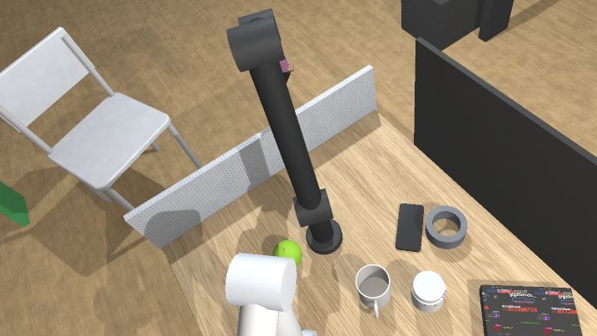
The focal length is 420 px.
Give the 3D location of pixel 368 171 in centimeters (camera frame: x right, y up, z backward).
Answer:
(22.6, -1.0, -132.8)

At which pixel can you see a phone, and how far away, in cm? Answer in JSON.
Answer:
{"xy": [410, 228], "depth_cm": 118.2}

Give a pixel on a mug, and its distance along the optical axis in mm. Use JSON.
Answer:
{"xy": [374, 286], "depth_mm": 1119}

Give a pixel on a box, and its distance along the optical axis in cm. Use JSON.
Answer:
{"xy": [531, 324], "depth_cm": 94.8}

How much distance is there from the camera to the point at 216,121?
8.188ft

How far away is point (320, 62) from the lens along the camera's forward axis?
2.587 meters

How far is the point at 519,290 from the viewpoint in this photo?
3.258ft

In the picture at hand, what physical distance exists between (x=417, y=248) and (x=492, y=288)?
215 mm

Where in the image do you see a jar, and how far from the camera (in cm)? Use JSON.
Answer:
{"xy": [428, 291], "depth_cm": 99.2}

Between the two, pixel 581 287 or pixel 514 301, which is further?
pixel 581 287

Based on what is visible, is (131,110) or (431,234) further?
(131,110)

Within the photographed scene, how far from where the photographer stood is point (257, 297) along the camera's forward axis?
2.317 feet

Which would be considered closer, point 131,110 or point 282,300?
point 282,300

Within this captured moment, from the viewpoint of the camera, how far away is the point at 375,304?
1017 millimetres

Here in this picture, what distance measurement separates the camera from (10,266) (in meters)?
2.227

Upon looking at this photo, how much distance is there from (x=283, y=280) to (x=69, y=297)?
1.761 metres

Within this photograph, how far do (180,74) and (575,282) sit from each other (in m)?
2.467

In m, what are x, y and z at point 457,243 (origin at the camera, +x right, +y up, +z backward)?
(0.434, -0.206, -1.113)

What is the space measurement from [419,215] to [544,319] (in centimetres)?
39.8

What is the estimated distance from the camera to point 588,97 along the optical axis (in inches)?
79.81

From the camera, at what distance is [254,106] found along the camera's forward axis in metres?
2.498
